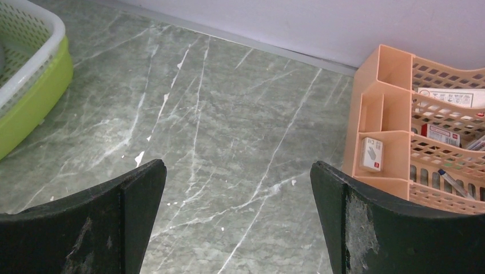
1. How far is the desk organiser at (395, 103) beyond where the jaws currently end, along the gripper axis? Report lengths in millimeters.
The approach depth from the fingertips to the desk organiser at (395, 103) is about 251 mm.
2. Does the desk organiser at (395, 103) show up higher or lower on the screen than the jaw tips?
In the photo, the desk organiser at (395, 103) appears higher than the jaw tips.
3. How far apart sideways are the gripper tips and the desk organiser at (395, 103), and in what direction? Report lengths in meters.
The lateral offset of the desk organiser at (395, 103) from the gripper fingertips is 0.273 m right.
